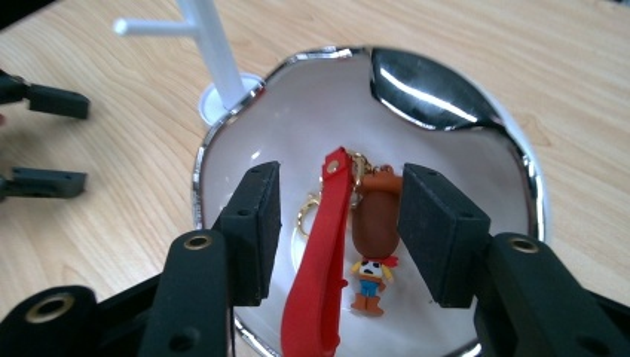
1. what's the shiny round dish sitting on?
a light wood-grain surface
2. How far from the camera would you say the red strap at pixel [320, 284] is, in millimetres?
roughly 121 millimetres
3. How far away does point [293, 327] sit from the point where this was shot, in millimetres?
roughly 114 millimetres
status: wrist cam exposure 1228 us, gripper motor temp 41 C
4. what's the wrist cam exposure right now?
1228 us
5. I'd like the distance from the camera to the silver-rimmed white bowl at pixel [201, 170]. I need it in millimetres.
roughly 137 millimetres
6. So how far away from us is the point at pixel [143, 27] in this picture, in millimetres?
roughly 157 millimetres
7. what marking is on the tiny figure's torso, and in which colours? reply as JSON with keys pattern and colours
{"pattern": "spots", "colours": ["black", "white"]}
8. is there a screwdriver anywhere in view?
no
